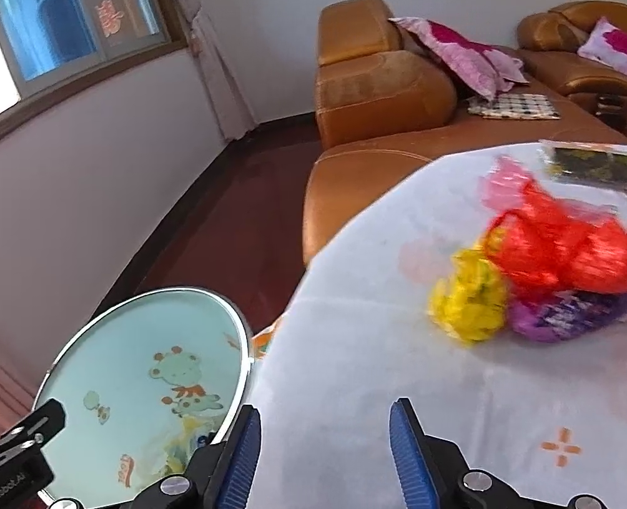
- How far off is the counter @ (544, 468) from whoever took this picture in centimeters? Round it. Write numbers in words.
- Thirteen centimetres.
- How far off is the spot at (509, 346) from whoever took this picture in centimeters? Round it. Write numbers in words.
- Nineteen centimetres.
- How far off is the spot at (210, 173) from whoever took this picture in centimeters? Round it. Write numbers in words.
- Two hundred twenty-three centimetres.
- How far off is the spot at (226, 172) from whoever took this picture in centimeters? Round it. Write numbers in words.
- Two hundred thirty-nine centimetres.
- How far off is the spot at (320, 338) from whoever took this picture in centimeters? Round it. Write numbers in words.
- Twenty-two centimetres.
- How far off is the spot at (55, 36) from whoever took this picture in centimeters? Round it. Write numbers in words.
- One hundred twenty centimetres.
